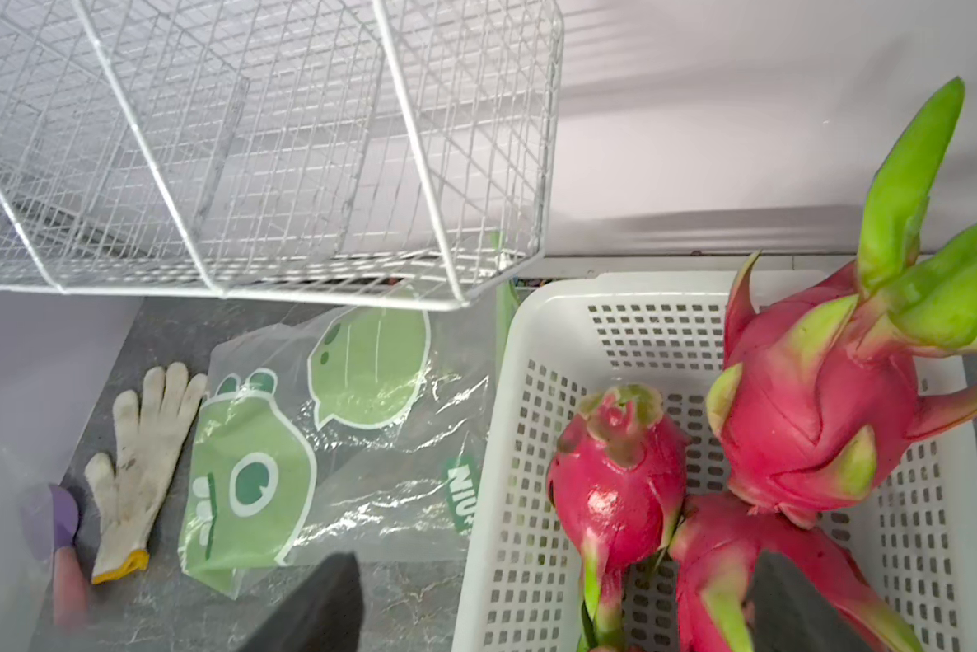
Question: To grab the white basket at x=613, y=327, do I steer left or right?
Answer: Right.

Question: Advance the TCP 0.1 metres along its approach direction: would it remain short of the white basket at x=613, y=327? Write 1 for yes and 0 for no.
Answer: 1

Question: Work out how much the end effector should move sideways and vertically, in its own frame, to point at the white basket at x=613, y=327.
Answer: Right: 0.044 metres, then down: 0.120 metres.

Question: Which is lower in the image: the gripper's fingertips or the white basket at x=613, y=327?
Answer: The gripper's fingertips.

